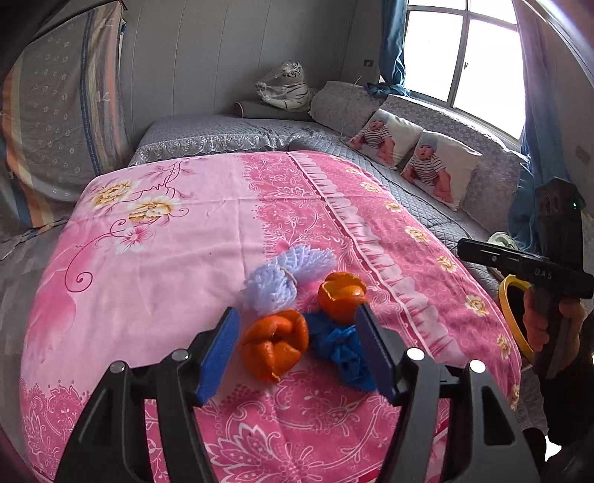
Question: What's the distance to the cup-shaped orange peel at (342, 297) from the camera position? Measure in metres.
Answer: 0.208 m

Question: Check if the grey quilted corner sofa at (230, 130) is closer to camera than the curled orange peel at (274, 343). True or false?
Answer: false

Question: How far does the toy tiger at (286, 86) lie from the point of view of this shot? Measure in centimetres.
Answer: 168.5 cm

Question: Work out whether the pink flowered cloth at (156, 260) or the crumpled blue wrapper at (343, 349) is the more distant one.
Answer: the pink flowered cloth

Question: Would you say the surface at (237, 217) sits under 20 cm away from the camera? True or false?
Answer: false

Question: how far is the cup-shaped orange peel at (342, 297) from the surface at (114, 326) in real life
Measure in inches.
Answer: 9.4 in

